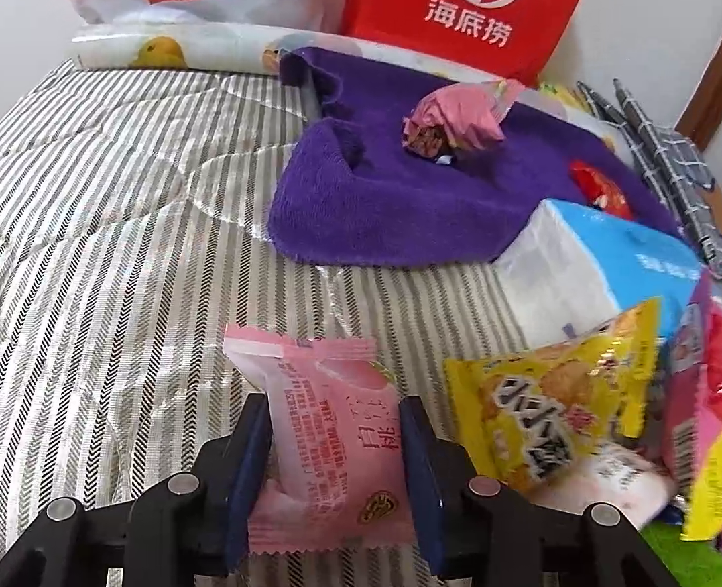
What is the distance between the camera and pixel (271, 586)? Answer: It's 9.8 cm away.
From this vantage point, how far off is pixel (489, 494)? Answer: Depth: 7.4 cm.
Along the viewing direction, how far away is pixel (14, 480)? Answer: 8.9 cm from the camera.
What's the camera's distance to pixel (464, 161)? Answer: Estimated at 29.8 cm.
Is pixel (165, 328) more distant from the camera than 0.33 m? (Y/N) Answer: N.
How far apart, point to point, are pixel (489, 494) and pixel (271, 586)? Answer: My estimate is 7.4 cm.
